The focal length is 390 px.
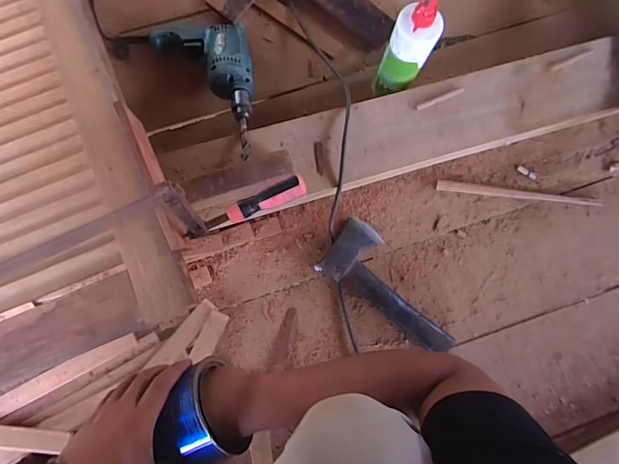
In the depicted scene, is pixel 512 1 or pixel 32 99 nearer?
pixel 32 99

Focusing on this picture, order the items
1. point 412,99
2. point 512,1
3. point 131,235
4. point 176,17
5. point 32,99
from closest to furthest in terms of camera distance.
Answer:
point 131,235 < point 32,99 < point 412,99 < point 176,17 < point 512,1

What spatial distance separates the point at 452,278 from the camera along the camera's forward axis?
70.7cm

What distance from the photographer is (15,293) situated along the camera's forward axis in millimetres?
472

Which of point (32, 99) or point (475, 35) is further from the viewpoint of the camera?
point (475, 35)

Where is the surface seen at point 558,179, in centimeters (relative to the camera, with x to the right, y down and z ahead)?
(46.1, -9.7, 74.1)

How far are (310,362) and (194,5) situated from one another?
26.59 inches

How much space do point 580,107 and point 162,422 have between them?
790 millimetres

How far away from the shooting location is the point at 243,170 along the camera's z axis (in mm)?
541

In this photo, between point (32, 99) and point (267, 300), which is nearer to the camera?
point (32, 99)

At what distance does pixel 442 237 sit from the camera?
71.3 cm

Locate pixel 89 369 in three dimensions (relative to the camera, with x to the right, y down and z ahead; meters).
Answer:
(-0.349, 0.218, 0.616)

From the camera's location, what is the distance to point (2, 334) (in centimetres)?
45.1

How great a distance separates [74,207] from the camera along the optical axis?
49.2 cm

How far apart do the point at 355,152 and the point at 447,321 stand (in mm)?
337

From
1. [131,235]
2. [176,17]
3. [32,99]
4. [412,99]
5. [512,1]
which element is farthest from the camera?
[512,1]

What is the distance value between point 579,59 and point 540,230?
0.966 feet

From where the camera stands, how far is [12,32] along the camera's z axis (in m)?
0.539

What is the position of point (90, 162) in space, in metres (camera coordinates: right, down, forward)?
(-0.281, -0.089, 0.496)

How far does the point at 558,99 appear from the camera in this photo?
0.674 m

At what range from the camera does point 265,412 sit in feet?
1.387

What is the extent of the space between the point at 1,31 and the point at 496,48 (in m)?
0.817

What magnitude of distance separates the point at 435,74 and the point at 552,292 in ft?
1.489
